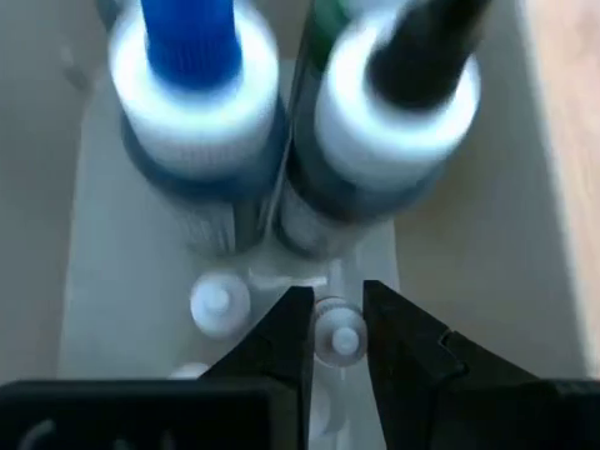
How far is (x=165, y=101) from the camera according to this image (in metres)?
0.06

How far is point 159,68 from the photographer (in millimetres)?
60

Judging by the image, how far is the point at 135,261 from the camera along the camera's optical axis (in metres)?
0.15

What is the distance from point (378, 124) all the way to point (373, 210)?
2.5cm

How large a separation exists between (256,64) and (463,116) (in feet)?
0.12

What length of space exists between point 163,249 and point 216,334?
0.133ft

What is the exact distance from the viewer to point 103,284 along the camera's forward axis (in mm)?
147

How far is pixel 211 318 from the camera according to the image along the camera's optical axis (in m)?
0.13

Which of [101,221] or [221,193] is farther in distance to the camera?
[101,221]

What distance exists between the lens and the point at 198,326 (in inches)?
5.34

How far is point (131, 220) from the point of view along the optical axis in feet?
0.50

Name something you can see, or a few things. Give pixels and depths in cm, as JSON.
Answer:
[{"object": "dark-green-tipped bottle", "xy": [394, 88], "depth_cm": 6.4}, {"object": "small pale-tipped food coloring bottle", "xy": [335, 335], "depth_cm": 9.2}, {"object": "blue-tipped bottle", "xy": [194, 76], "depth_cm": 6.0}]

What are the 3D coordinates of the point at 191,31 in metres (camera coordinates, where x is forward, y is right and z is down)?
(0.054, -0.014, -0.026)

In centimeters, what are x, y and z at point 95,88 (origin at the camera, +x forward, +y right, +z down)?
(16.2, -8.2, -5.5)

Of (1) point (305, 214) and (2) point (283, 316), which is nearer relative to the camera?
(2) point (283, 316)

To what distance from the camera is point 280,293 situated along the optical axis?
0.15 m

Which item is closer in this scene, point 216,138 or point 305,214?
point 216,138

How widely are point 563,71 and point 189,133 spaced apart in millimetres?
213
